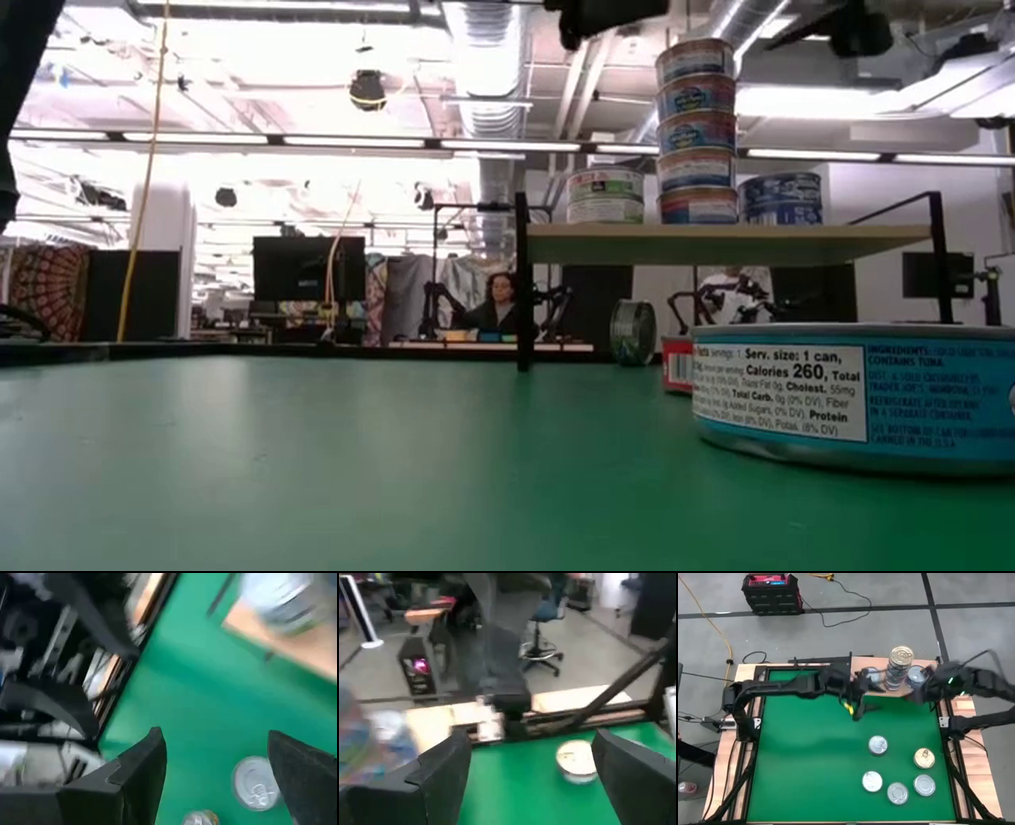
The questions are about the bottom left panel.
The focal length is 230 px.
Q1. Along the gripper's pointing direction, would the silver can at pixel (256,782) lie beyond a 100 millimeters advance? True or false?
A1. True

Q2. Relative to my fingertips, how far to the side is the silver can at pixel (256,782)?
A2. 0.086 meters to the right, approximately.

